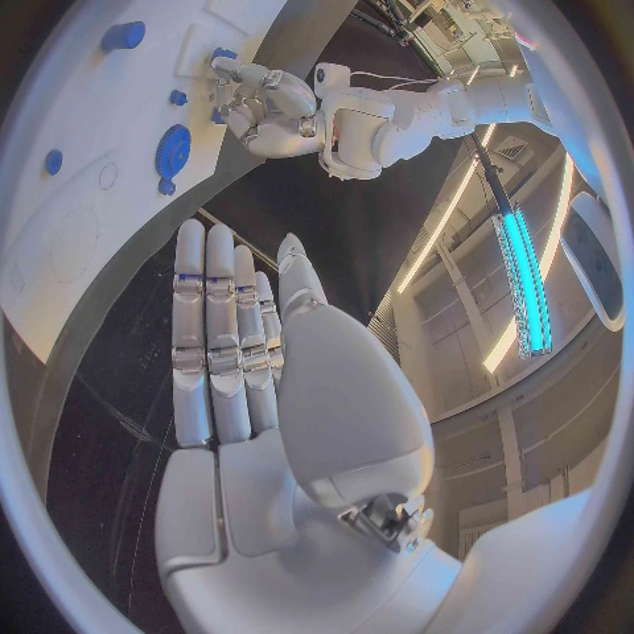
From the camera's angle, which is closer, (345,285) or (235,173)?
(235,173)

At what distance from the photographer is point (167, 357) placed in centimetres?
57.9

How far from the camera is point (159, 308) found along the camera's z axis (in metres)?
0.592

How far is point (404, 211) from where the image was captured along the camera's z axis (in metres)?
1.091

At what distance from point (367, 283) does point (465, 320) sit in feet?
6.981

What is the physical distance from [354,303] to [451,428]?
152.4 centimetres

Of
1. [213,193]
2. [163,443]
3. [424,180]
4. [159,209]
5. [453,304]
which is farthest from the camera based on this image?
[453,304]

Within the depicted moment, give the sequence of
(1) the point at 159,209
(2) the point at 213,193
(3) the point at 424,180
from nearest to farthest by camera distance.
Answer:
(1) the point at 159,209, (2) the point at 213,193, (3) the point at 424,180

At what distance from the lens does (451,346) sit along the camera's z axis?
7.375 feet

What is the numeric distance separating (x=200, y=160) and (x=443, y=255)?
3051mm

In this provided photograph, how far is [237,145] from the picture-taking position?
1.104ft

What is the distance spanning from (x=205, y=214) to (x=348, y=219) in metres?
0.861

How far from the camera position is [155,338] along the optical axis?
55.7cm

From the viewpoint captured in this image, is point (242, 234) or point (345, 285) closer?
point (242, 234)

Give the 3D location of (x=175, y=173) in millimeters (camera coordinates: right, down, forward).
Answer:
(-188, -158, 174)

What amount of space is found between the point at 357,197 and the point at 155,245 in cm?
109.6

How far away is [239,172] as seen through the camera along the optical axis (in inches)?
18.17

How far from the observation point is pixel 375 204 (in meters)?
1.050

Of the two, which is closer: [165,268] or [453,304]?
[165,268]

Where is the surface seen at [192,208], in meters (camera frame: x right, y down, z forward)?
(-0.256, -0.187, 0.308)

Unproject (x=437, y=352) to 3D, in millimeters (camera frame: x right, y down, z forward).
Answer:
(2020, 455, 2396)

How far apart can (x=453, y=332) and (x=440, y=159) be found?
2.185 m

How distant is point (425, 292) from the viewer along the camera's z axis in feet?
8.809
